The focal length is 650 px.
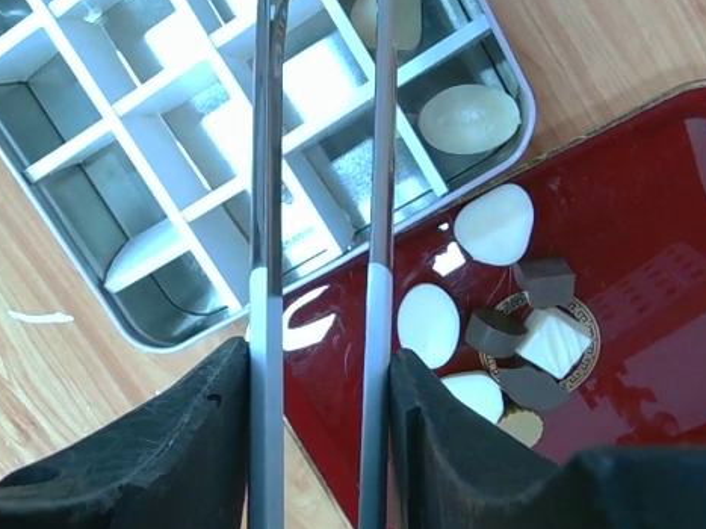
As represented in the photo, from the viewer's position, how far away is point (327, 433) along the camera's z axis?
0.321 meters

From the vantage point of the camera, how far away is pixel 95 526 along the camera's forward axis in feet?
0.191

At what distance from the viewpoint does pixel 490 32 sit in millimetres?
231

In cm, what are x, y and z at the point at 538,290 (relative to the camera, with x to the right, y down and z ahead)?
(7.8, 1.1, 27.4)

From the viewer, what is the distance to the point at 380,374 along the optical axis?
0.431 feet

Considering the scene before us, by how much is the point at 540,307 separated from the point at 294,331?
11.4 centimetres

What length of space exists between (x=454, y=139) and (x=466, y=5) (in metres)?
0.055

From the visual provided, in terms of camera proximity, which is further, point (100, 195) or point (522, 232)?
point (100, 195)

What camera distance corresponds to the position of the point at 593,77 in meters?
0.274

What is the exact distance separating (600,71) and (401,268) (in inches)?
4.67

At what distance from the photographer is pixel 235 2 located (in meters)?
0.274

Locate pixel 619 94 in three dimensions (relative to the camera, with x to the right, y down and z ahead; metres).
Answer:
(0.112, -0.072, 0.275)

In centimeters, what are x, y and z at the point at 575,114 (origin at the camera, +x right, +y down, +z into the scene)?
(9.5, -6.4, 27.8)

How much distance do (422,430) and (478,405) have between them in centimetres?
20.7

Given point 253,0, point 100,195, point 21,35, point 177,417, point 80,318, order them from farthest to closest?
point 80,318
point 100,195
point 253,0
point 21,35
point 177,417

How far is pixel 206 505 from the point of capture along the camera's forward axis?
0.333ft

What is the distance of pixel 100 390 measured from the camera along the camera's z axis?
32.9 cm

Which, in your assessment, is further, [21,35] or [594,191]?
[594,191]

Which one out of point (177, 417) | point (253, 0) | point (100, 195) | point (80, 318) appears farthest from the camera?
point (80, 318)

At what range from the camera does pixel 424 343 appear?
28.9 centimetres

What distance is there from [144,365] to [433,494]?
27.5cm

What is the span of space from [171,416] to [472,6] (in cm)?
22.2

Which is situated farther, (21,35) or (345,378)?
(345,378)
